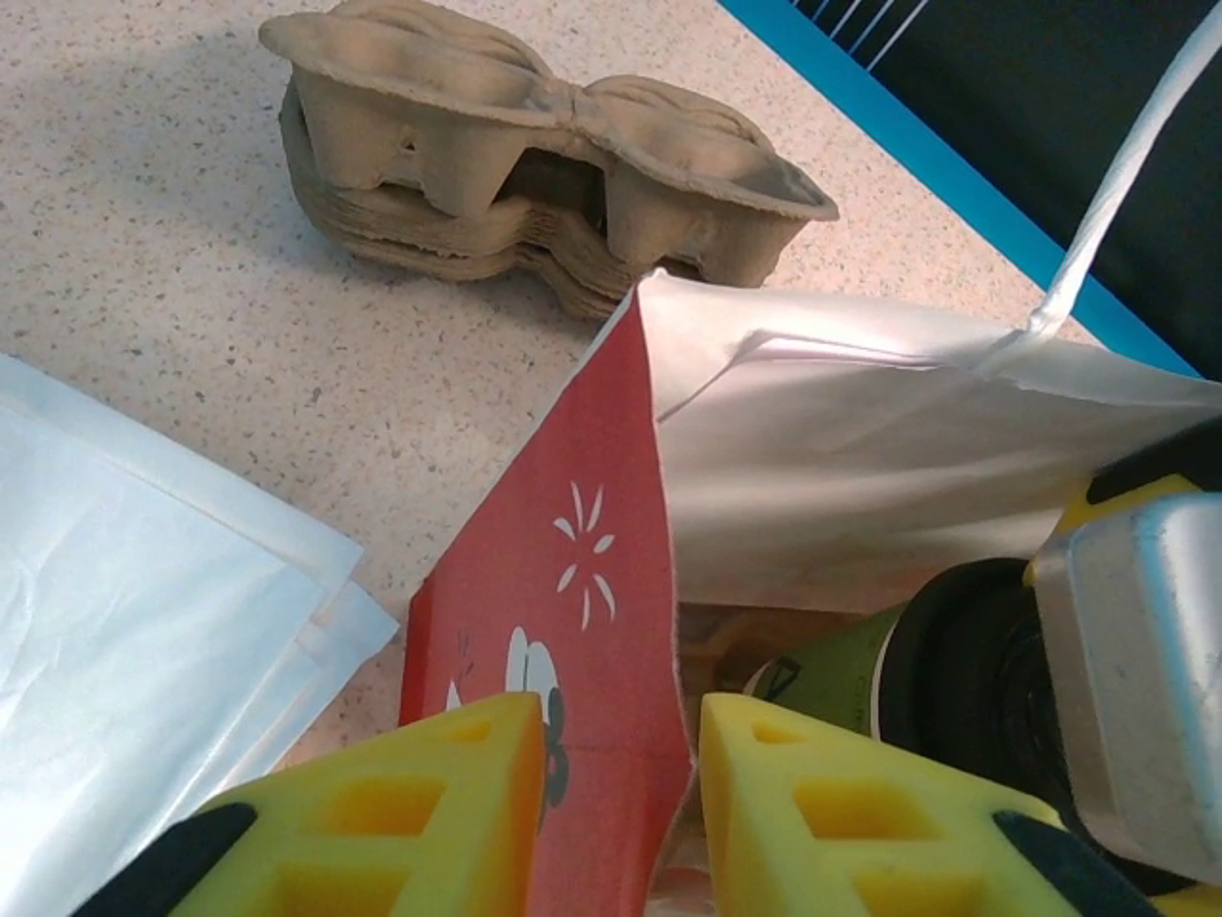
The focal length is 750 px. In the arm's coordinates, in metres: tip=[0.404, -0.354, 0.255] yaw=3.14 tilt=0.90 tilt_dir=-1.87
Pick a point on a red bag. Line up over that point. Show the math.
Red bag: pixel (554, 574)
Where the gripper would land: (620, 730)
Error right in the picture ≈ -0.004 m
Error up in the picture ≈ 0.024 m
Picture right, in the arm's axes = (cos(yaw), sin(yaw)) = (cos(3.14), sin(3.14)) = (-1.000, 0.002)
Picture up, in the arm's axes = (-sin(yaw), cos(yaw)) = (-0.002, -1.000)
Move = error right × picture right + error up × picture up = -0.004 × (-1.000, 0.002) + 0.024 × (-0.002, -1.000) = (0.004, -0.024) m
Goal = tip + move = (0.404, -0.354) + (0.004, -0.024) = (0.408, -0.378) m
Length of the move = √(0.004² + (-0.024)²) = 0.024 m
Lined up before the move (within 0.02 m)? 0.024 ≥ 0.02, so no
